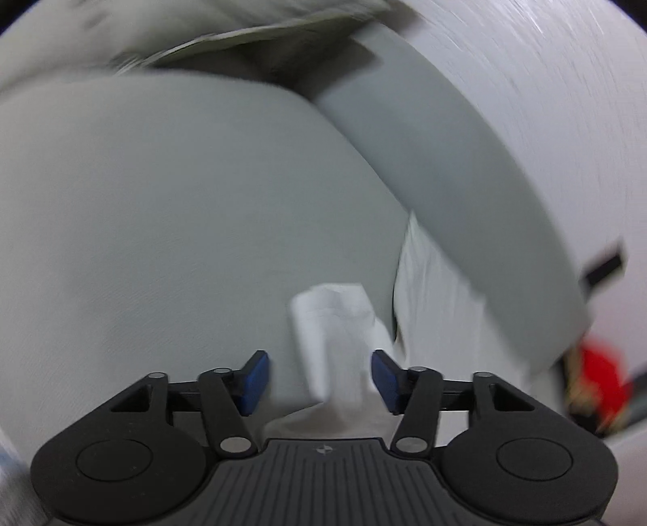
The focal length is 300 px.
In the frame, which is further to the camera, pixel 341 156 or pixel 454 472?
pixel 341 156

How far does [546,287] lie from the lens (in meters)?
0.499

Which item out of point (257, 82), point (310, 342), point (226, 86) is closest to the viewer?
point (310, 342)

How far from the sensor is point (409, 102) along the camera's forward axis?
1.594 ft

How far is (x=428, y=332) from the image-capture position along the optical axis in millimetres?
297

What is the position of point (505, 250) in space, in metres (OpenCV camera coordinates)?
(0.338, -0.072, 0.507)

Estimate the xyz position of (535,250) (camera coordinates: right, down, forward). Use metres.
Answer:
(0.405, -0.073, 0.491)

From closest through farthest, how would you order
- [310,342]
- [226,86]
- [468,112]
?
[310,342], [226,86], [468,112]

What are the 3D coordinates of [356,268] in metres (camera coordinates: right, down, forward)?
(0.025, -0.017, 0.272)

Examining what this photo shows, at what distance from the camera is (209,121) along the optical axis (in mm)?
245

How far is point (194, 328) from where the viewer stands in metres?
0.147

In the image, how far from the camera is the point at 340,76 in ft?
1.640

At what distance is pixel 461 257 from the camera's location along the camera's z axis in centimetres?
53.0

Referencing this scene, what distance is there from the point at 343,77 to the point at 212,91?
0.335 m

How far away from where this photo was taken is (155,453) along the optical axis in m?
0.052

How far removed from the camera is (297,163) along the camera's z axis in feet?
1.000

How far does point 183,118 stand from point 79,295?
0.642ft

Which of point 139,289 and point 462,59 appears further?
point 462,59

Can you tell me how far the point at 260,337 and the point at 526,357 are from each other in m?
0.604

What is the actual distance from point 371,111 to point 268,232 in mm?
431

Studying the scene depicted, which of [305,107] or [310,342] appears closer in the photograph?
[310,342]

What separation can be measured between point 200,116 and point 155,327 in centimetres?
21.8

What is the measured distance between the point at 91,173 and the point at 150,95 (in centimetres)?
13.4
